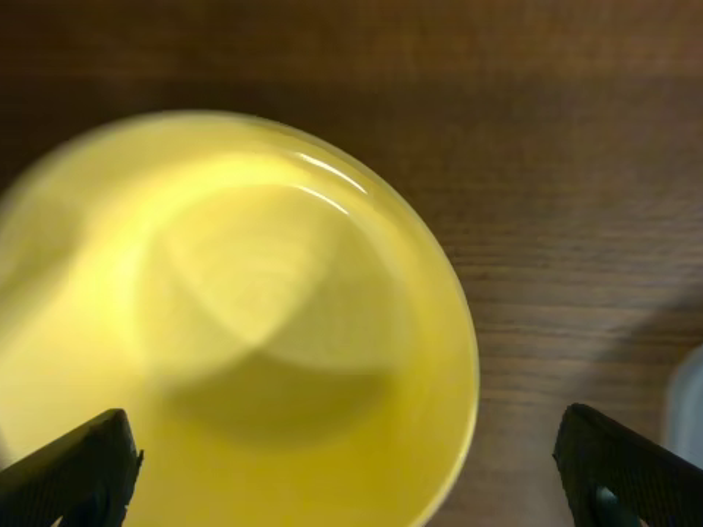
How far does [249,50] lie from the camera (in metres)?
0.137

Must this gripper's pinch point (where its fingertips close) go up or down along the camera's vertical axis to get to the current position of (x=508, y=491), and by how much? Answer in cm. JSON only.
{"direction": "down", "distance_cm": 4.6}

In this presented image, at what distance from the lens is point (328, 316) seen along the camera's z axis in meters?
0.153

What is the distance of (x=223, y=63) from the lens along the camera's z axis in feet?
0.453

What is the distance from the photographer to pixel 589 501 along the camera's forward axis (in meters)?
0.084

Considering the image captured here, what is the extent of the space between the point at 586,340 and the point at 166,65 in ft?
0.503

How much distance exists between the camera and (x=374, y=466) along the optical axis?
0.142 metres

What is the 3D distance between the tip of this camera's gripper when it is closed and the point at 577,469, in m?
0.044

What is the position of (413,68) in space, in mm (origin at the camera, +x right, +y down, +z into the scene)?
(18, -55, 134)

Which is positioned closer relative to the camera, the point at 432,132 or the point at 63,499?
the point at 63,499

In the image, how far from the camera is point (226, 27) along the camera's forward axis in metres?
0.136

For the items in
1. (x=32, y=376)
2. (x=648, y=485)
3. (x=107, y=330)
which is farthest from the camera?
(x=107, y=330)

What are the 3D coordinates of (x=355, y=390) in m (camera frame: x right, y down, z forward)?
(0.001, 0.042, 0.158)

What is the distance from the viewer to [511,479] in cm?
16.3

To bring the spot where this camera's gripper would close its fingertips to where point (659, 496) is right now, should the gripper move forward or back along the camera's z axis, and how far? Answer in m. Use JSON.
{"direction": "back", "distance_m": 0.029}

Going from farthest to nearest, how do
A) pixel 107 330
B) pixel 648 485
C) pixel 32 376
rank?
pixel 107 330
pixel 32 376
pixel 648 485

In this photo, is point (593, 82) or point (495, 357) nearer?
point (593, 82)

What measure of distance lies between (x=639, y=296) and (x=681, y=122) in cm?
5.2

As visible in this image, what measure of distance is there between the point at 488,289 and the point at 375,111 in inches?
2.51

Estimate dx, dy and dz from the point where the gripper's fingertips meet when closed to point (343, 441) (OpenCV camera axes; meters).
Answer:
(-0.002, 0.025, 0.062)

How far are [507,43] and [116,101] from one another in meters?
0.116

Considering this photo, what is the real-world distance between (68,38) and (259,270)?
0.089 meters

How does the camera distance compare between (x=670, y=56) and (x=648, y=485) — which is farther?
(x=670, y=56)

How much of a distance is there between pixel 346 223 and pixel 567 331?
77 millimetres

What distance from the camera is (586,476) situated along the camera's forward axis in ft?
0.278

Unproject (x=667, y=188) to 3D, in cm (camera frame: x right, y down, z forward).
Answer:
(9.1, -2.2, 13.6)

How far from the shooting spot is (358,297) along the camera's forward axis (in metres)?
0.151
